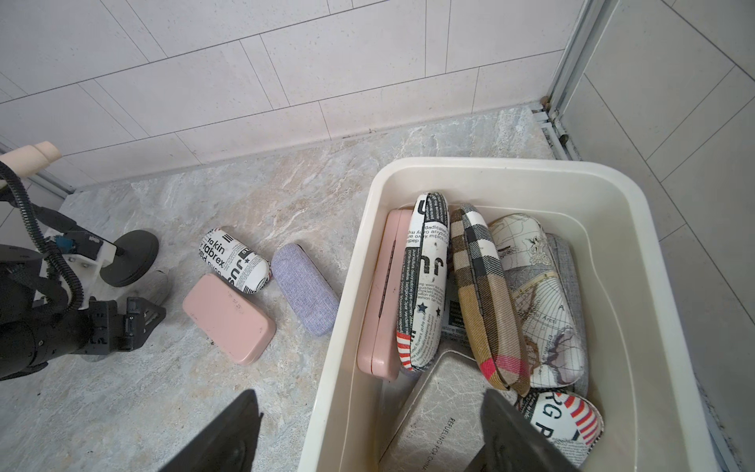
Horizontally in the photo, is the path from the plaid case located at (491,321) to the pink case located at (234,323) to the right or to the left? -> left
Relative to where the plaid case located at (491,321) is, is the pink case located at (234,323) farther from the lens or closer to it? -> farther
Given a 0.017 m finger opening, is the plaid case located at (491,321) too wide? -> yep
